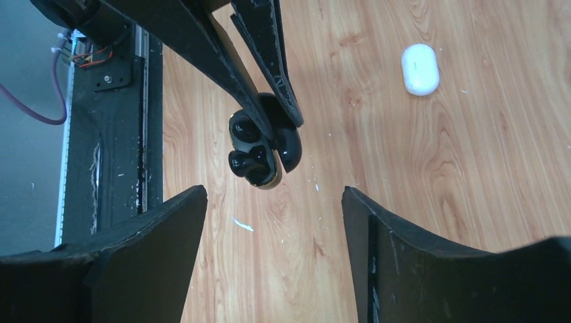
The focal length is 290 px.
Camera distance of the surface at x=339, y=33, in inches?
16.0 inches

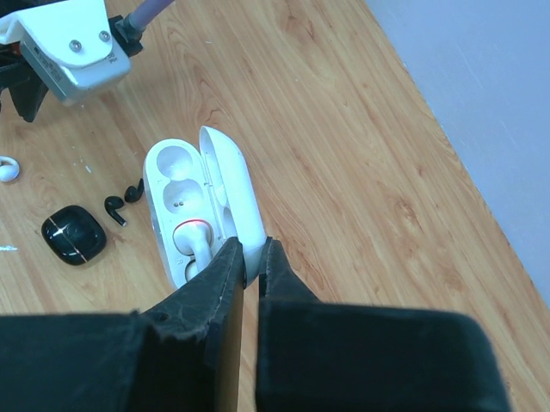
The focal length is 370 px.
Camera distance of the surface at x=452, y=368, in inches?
1.2 inches

